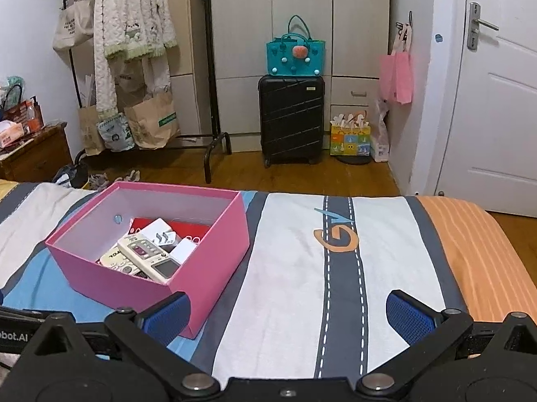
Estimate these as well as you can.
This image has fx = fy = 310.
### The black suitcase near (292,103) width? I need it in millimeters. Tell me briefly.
Maybe 352 millimetres.

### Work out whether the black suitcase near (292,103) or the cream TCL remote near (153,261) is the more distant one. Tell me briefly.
That's the black suitcase.

